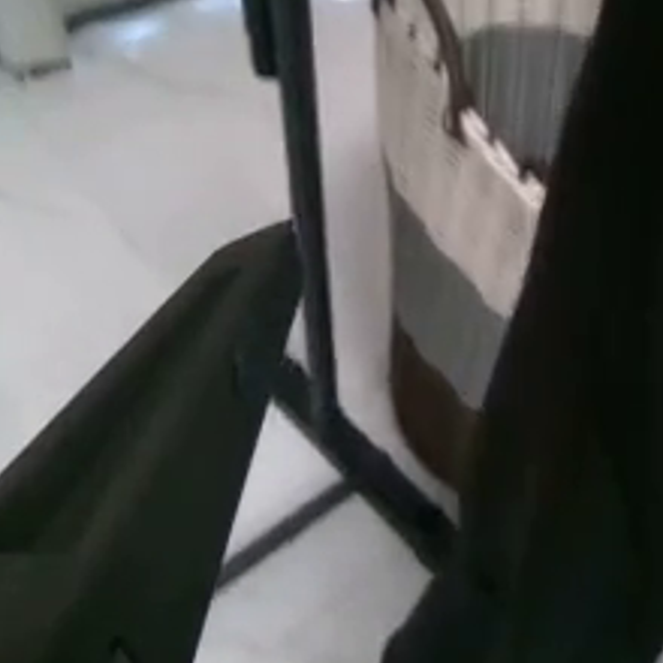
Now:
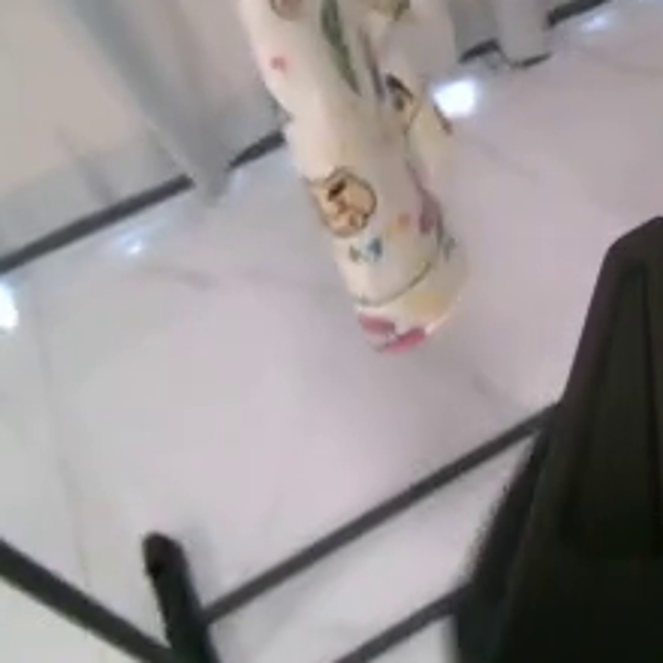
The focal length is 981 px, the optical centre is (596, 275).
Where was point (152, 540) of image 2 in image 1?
out of view
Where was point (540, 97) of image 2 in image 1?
[56, 116]
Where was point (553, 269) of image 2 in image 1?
[64, 329]
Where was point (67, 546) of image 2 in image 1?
out of view
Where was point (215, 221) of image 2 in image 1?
out of view
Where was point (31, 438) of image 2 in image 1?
out of view
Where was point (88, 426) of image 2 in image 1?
out of view
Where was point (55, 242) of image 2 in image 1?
out of view
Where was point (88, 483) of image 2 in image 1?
out of view
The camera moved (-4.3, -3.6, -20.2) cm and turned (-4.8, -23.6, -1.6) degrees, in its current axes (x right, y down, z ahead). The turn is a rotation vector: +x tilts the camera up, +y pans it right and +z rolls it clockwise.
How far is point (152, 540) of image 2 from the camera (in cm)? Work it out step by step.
In image 1: out of view, so can't triangulate
Depth by eye ≈ 112.9 cm
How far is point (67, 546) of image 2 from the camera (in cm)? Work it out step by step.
In image 1: out of view, so can't triangulate
Depth by eye ≈ 117.4 cm
